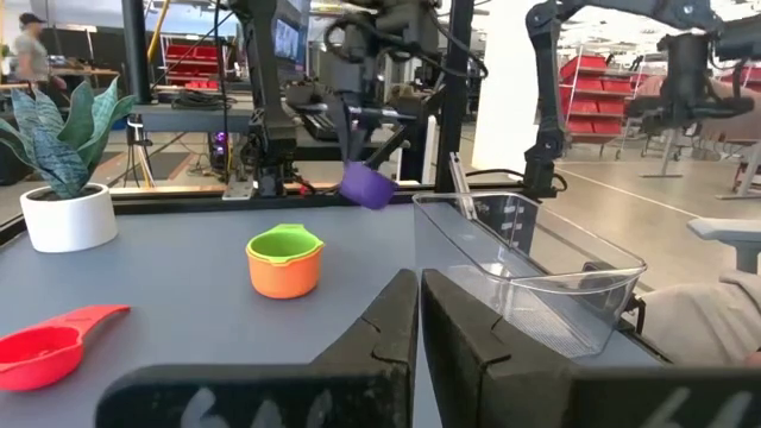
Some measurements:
(1) how far do the fingers have to go forward to get to the orange cup near (274, 281)
(1) 27.1 centimeters (2) 16.9 centimeters (3) 10.6 centimeters
Solution: 1
(2) does the gripper need to shift left to line up with the orange cup near (274, 281)
(1) Yes (2) No
Solution: 1
